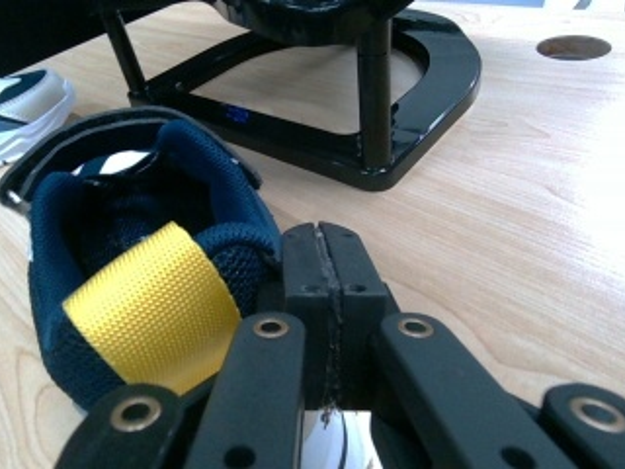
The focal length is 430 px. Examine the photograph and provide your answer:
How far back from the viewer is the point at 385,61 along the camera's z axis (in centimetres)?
20.4

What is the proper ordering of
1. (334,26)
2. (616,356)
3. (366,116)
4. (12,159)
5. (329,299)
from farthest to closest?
(12,159) → (366,116) → (334,26) → (616,356) → (329,299)

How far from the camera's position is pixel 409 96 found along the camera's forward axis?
0.981ft

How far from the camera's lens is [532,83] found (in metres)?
0.316

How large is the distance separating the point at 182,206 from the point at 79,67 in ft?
1.449

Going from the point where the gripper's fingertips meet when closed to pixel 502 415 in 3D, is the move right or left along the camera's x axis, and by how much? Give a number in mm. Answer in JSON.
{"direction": "right", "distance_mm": 24}

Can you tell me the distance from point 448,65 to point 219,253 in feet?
0.954

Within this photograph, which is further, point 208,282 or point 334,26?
point 334,26

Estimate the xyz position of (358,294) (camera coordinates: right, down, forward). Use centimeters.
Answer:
(0.8, 1.1, 8.0)

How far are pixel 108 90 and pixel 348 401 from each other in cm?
43.6

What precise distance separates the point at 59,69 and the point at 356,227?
0.462m

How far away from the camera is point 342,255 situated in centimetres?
9.4

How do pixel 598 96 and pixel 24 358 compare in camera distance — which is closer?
pixel 24 358

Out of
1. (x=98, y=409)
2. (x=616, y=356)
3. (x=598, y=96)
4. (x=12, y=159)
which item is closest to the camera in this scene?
(x=98, y=409)

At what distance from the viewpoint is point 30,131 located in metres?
0.327

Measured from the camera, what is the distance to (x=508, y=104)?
0.984 feet

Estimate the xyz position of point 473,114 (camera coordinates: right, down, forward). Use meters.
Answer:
(0.109, -0.081, 0.296)

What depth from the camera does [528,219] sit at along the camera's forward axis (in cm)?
22.0

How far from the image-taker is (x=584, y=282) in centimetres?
19.0

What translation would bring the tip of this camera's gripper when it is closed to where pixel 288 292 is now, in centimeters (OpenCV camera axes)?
(-0.5, 0.2, -3.3)

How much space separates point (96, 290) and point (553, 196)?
225 mm

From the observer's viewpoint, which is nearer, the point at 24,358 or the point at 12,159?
the point at 24,358

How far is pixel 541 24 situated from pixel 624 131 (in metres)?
0.179

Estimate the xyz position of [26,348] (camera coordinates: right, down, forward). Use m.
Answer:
(-0.139, 0.056, 0.194)

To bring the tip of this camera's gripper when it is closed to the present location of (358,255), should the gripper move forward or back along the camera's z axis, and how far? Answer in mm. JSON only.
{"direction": "back", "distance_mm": 18}

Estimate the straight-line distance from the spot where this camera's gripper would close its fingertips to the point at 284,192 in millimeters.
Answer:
151

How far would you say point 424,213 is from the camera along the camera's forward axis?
0.232 meters
